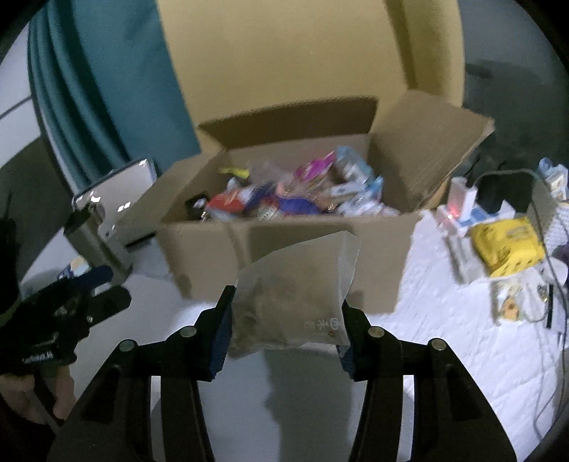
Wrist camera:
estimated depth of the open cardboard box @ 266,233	18.8 cm
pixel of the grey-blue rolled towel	Not visible
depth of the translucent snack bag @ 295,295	9.6 cm
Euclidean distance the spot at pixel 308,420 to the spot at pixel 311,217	19.5 cm
